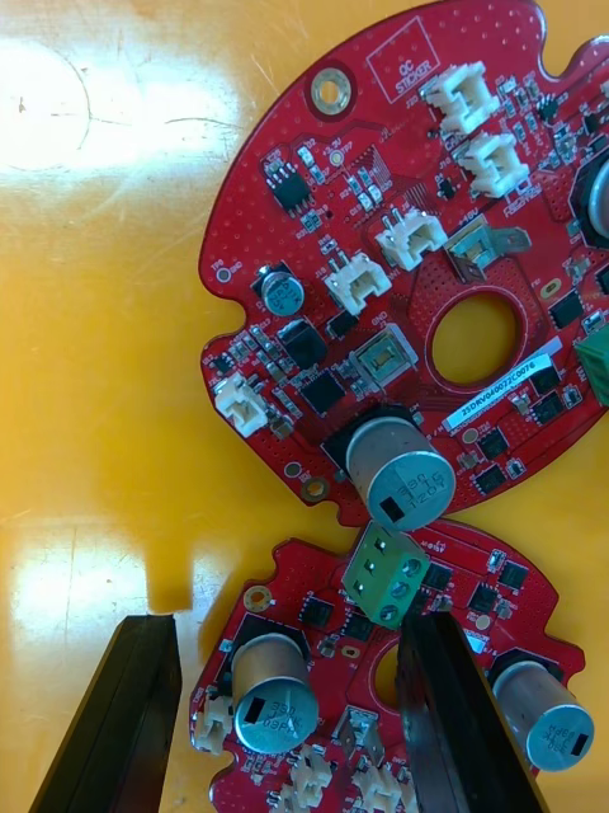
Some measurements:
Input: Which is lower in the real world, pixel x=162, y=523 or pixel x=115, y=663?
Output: Pixel x=162, y=523.
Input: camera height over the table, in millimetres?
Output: 96 mm.
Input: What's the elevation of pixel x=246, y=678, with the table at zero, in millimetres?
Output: 15 mm.
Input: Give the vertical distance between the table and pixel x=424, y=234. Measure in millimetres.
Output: 16 mm.
